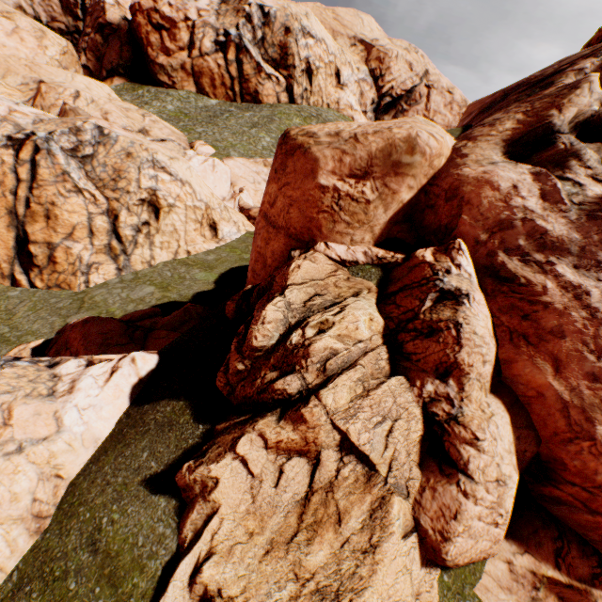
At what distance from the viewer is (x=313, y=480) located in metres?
5.00

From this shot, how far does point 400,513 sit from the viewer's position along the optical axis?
466 centimetres

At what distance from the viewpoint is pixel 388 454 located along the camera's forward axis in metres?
5.05

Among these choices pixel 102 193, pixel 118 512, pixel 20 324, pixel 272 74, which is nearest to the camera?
pixel 118 512

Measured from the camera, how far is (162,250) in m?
18.9

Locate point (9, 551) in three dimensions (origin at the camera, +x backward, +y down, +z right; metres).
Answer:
(-4.66, 3.88, -4.50)

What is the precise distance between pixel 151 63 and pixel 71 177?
45.8m

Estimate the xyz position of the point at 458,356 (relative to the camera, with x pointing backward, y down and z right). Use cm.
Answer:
(-521, 97, 273)

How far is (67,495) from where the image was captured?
5.33 m

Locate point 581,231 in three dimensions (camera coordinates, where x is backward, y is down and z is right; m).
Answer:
(-5.43, -1.25, 5.06)

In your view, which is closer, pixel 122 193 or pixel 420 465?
pixel 420 465

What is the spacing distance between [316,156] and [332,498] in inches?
256

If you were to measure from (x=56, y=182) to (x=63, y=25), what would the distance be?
224 feet

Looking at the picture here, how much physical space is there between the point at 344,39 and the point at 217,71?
32.9m

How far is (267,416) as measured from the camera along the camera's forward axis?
5051 millimetres

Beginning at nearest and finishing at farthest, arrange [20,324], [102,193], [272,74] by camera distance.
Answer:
[20,324] → [102,193] → [272,74]

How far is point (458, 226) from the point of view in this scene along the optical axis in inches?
244

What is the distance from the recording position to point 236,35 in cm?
4588

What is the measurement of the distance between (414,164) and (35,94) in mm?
38253

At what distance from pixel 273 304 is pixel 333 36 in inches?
3181

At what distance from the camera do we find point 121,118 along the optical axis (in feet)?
93.6

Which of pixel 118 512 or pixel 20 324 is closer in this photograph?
pixel 118 512

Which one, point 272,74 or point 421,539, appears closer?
point 421,539
